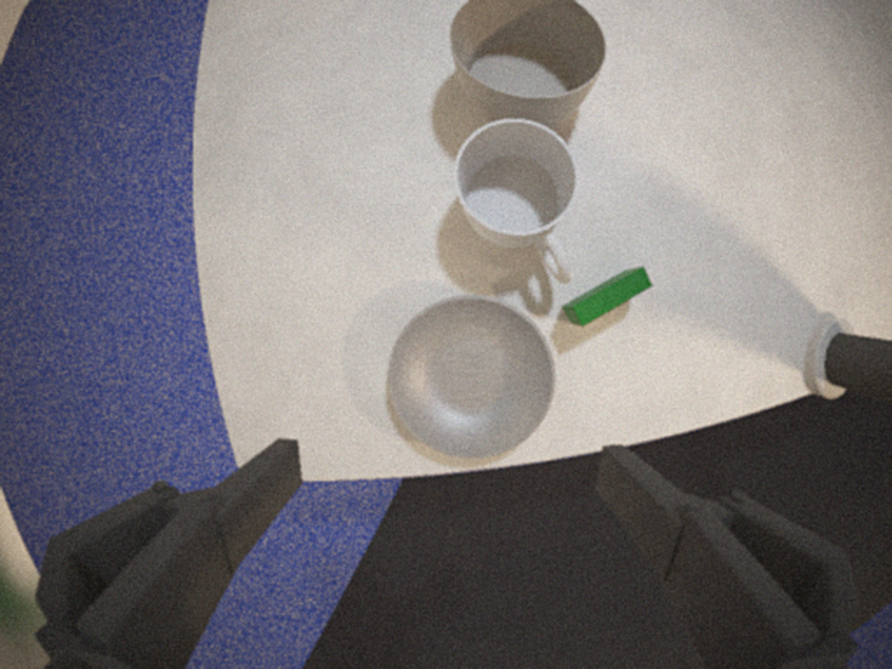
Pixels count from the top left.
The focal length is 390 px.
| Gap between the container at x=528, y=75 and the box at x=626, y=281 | 135 millimeters |
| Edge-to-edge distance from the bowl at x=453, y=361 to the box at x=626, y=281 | 27 millimeters |
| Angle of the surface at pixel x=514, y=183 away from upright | 90° |
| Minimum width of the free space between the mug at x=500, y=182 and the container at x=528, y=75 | 15 millimeters |
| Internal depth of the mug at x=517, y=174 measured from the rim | 68 millimeters |
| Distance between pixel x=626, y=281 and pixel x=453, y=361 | 157 millimeters |
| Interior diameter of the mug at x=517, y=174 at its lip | 82 millimeters |
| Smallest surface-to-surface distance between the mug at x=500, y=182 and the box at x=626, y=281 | 16 millimeters |
